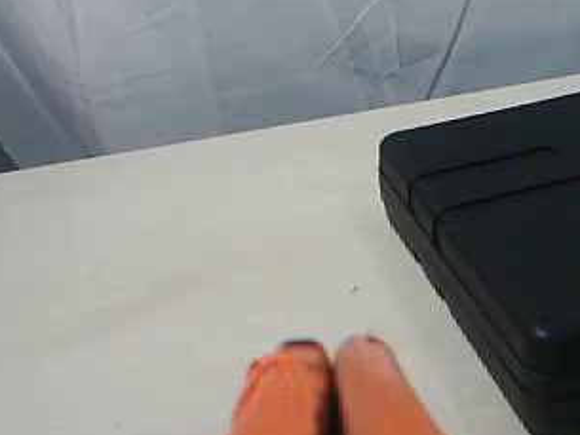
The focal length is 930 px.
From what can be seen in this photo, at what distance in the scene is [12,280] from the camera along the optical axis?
22.39 inches

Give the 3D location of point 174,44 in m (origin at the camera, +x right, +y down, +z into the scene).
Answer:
(-0.090, -0.135, 0.726)

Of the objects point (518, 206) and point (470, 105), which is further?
point (470, 105)

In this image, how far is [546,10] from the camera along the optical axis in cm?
72.7

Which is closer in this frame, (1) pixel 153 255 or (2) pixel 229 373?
(2) pixel 229 373

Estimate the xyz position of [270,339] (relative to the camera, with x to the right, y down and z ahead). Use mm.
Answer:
(-10, 63, 492)

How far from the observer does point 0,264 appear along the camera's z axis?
0.586 metres

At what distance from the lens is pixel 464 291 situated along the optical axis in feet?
1.358

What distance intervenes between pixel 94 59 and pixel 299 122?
6.63 inches

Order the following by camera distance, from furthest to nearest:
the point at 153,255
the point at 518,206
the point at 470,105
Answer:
the point at 470,105
the point at 153,255
the point at 518,206

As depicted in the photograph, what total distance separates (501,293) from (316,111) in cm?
41.3

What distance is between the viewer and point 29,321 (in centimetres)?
53.0

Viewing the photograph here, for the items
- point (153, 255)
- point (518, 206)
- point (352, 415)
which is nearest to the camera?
point (352, 415)

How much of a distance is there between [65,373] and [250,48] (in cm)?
33.5

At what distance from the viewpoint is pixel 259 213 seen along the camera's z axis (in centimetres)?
59.5

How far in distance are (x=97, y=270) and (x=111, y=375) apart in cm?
10.1

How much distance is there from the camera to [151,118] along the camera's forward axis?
0.764 metres

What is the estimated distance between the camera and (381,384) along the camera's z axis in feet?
0.350

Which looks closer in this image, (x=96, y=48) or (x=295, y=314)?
(x=295, y=314)

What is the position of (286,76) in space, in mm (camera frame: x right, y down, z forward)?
(-3, -114, 751)

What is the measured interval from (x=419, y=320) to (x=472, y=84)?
335mm

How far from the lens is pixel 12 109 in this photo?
2.510 ft

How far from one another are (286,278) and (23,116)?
0.341m
